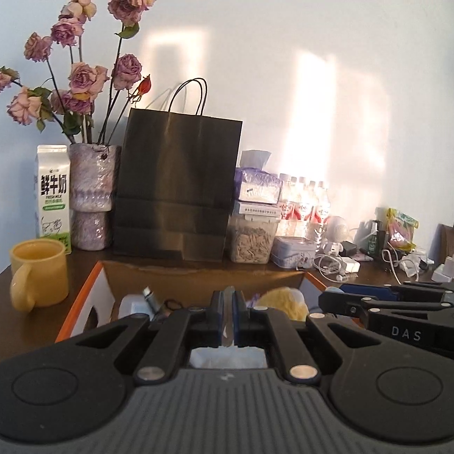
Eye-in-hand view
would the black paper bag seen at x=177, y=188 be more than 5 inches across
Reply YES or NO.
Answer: YES
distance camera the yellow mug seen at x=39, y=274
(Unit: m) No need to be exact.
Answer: 0.29
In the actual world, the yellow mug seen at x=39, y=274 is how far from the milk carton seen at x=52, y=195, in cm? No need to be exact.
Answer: 22
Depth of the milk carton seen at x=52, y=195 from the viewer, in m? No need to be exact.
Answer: 0.44
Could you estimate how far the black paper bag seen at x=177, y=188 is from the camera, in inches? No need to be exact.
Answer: 22
